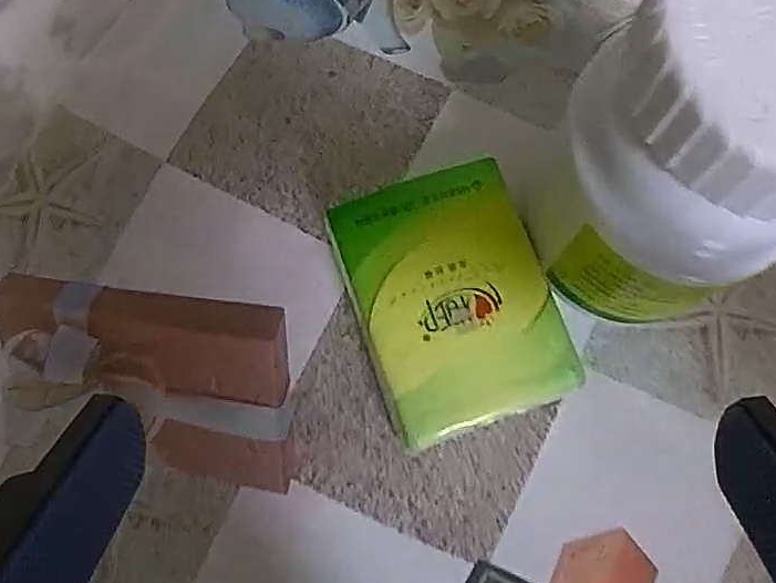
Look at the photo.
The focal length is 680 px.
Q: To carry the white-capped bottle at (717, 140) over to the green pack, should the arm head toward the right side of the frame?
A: No
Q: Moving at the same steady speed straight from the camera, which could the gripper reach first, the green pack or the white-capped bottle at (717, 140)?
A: The white-capped bottle
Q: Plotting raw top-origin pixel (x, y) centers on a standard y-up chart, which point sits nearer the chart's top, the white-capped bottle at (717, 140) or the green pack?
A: The green pack
